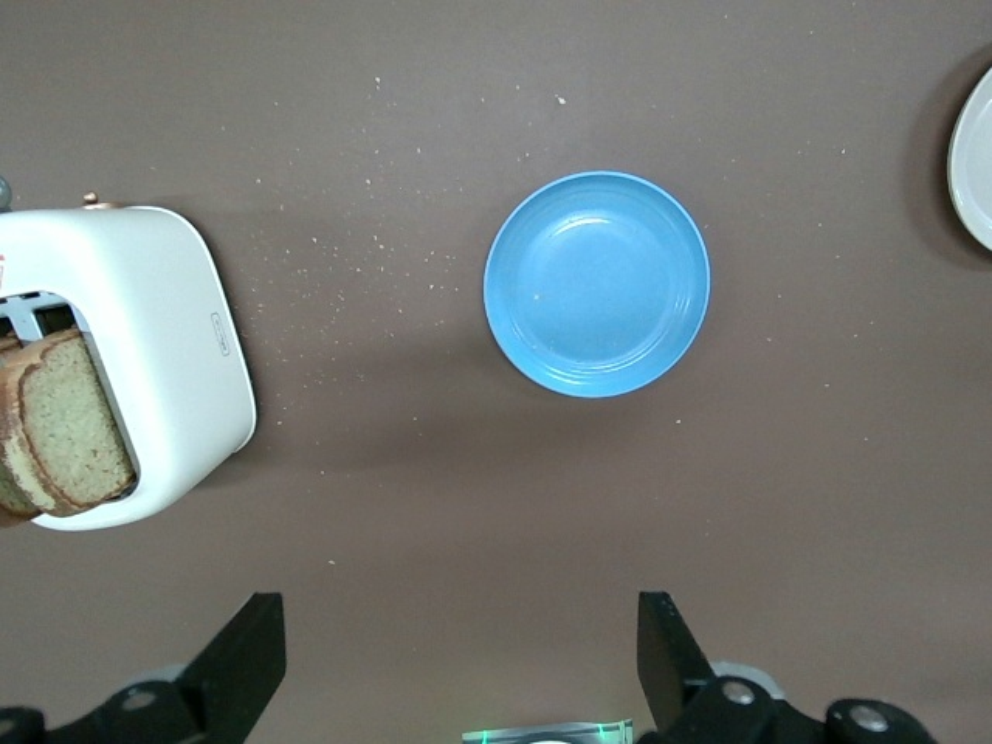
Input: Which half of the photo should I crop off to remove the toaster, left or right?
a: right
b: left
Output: b
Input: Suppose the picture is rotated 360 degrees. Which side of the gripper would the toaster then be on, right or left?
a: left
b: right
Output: a
